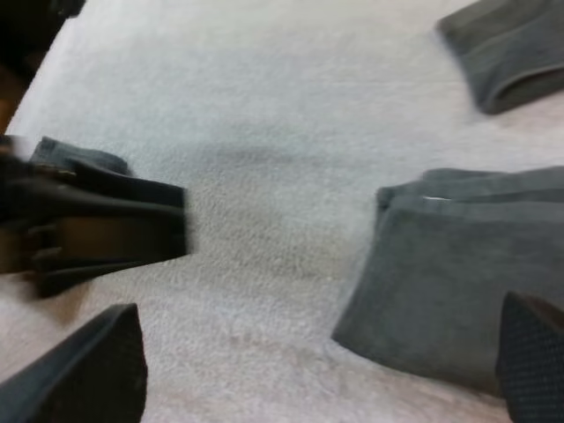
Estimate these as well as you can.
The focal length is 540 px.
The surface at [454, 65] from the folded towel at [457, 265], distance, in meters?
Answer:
0.174 m
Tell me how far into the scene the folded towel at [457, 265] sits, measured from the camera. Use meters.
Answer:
0.388 m
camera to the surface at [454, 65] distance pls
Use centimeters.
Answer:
45.0 cm
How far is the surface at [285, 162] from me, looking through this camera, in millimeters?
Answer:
487 mm
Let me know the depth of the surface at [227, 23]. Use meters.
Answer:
0.591 m
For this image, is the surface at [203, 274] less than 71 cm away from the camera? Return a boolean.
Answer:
true
